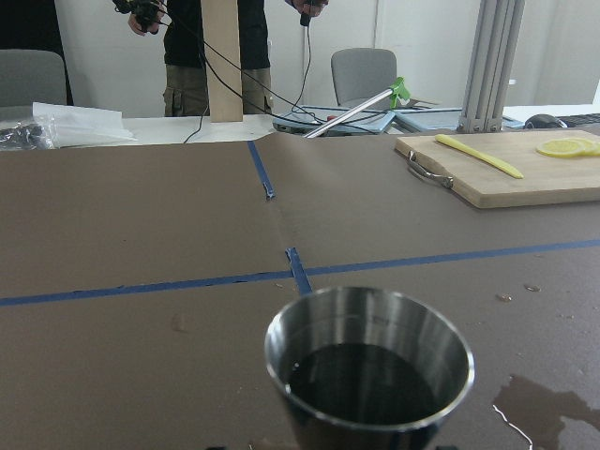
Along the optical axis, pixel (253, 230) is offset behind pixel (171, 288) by 8.8 cm.
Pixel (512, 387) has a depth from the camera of 24.4 cm.
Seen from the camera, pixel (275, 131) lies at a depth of 118.9 cm.
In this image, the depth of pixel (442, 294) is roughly 32.5 cm.
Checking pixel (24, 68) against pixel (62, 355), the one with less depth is pixel (62, 355).
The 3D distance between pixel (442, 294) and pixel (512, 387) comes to 9.1 cm.
